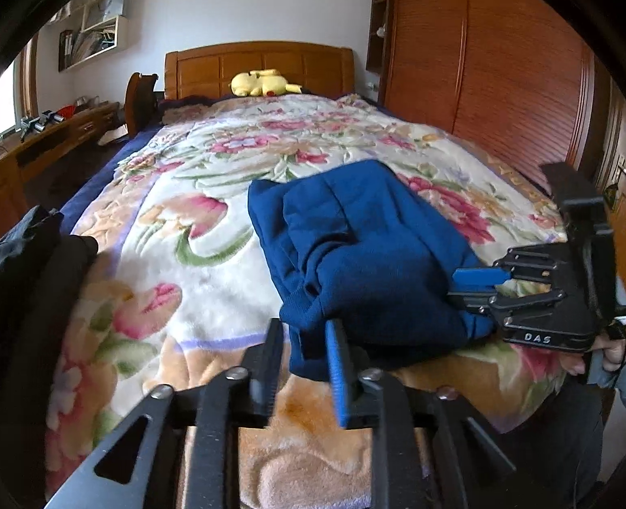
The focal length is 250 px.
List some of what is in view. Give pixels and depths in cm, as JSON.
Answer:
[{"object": "floral blanket", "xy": [183, 277], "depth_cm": 24.9}]

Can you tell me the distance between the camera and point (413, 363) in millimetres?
170

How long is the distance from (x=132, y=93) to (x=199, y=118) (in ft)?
1.316

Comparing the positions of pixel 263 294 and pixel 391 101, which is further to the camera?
pixel 391 101

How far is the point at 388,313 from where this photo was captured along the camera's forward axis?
146 mm

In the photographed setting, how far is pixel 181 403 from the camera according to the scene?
0.061 meters

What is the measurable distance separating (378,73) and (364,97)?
37.6cm

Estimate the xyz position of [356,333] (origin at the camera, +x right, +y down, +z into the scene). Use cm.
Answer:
(2.6, 4.6, 14.0)

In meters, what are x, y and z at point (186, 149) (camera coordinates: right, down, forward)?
(-0.384, -0.328, 0.648)

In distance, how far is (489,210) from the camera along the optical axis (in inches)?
18.18

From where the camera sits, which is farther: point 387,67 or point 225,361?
point 387,67

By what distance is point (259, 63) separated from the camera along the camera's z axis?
139.4 cm

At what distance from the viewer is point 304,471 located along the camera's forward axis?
10.1 centimetres

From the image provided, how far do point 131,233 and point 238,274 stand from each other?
0.697 ft

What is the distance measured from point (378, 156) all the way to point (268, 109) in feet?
3.075

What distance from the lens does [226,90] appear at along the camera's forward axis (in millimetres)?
1419

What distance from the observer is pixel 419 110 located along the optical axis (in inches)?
48.57

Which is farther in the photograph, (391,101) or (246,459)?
(391,101)
